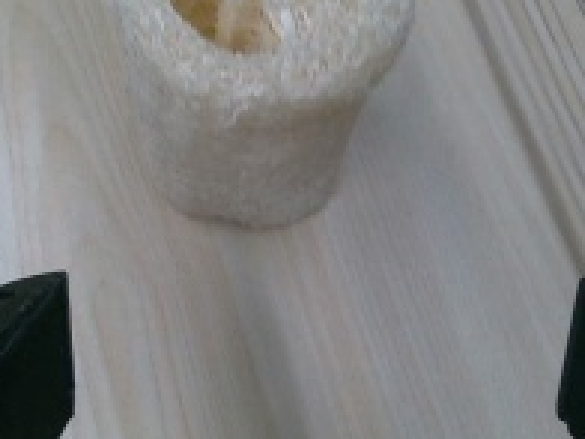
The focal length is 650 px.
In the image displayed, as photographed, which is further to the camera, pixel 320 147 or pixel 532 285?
pixel 532 285

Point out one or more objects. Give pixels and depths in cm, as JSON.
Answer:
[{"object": "loofah", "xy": [264, 49], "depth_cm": 12.5}]

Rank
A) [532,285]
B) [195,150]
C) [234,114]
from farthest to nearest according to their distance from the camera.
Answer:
1. [532,285]
2. [195,150]
3. [234,114]

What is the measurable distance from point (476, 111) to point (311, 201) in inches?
2.54

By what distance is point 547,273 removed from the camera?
0.195 meters

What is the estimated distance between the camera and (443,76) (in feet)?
0.692

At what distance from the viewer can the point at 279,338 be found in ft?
0.598

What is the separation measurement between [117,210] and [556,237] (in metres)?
0.130

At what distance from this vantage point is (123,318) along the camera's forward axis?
18.0 cm

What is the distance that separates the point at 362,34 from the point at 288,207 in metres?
0.063

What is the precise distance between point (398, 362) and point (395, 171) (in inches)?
2.26

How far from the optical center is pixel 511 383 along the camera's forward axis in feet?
0.605

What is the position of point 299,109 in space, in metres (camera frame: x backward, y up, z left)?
(-0.124, 0.021, -0.001)

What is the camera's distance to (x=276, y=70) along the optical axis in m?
0.121

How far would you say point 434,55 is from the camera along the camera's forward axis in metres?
0.213

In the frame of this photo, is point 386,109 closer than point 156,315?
No

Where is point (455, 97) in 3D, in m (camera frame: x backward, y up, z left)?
(-0.209, 0.038, -0.050)

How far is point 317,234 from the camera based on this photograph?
19.2cm
